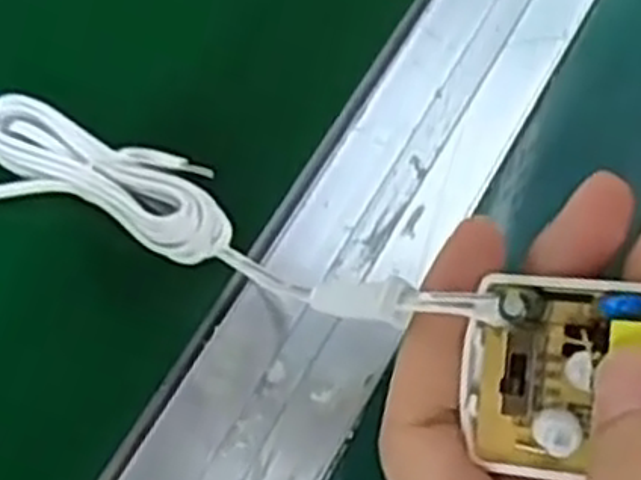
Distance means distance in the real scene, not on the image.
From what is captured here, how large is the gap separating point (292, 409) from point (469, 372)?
51mm

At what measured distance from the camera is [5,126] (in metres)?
0.271

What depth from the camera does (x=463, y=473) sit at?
0.197 meters

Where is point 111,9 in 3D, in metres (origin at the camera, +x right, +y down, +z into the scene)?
(-0.150, -0.165, 0.750)

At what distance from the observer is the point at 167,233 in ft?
0.799

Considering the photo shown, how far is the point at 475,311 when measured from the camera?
0.203 m

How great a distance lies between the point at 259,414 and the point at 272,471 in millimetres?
16

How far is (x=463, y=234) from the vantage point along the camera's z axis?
21.7cm

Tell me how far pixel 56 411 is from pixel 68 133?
0.302 metres

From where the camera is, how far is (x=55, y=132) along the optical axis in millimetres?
269

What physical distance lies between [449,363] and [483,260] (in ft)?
0.072

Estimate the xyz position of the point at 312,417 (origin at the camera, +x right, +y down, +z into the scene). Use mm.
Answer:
(-2, 41, 240)

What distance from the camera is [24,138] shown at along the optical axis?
10.54 inches

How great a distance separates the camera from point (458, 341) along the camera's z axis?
0.209 meters

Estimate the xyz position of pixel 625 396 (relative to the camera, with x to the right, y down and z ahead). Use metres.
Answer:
(0.050, 0.026, 0.170)

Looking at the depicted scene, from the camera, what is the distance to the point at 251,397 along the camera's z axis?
0.815 ft

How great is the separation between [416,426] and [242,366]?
0.184 ft
